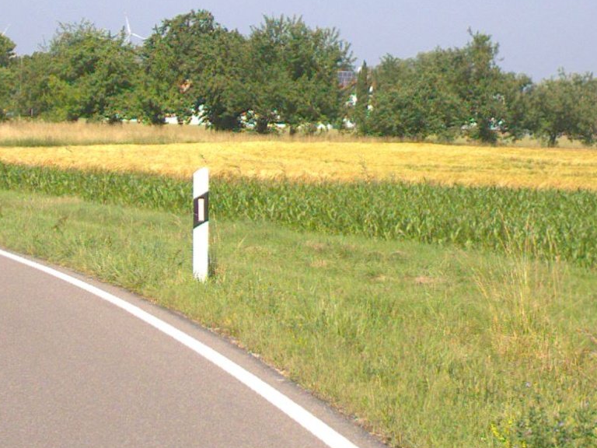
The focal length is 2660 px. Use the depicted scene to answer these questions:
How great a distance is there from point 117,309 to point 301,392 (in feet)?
20.3

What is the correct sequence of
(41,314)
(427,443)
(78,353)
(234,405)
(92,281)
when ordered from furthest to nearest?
(92,281), (41,314), (78,353), (234,405), (427,443)

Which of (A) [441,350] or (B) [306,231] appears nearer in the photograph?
(A) [441,350]

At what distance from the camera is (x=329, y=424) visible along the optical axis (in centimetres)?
1286

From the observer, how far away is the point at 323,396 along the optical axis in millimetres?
14288

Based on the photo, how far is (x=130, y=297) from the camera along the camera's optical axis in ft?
70.6

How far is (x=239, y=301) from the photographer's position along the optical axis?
19.9 m

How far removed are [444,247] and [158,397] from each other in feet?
94.1

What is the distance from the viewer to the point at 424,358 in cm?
1699

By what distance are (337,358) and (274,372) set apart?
51 centimetres

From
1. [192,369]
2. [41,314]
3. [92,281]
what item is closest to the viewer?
[192,369]

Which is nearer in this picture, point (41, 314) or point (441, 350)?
point (441, 350)

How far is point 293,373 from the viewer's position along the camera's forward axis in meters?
15.7

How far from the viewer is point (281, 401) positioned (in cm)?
1387

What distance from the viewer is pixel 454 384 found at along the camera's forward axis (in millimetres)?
14505

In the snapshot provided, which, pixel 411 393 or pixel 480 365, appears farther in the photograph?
pixel 480 365

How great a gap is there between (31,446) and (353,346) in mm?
4910

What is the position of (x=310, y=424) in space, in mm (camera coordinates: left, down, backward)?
(-58, 955, -12855)

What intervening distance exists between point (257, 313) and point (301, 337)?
4.44 ft

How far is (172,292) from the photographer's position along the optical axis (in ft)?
70.3

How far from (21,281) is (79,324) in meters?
4.70

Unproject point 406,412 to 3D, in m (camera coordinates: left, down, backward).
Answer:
(-0.53, 0.92, -13.07)

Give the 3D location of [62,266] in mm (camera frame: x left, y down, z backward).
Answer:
(2284, 410, -25772)
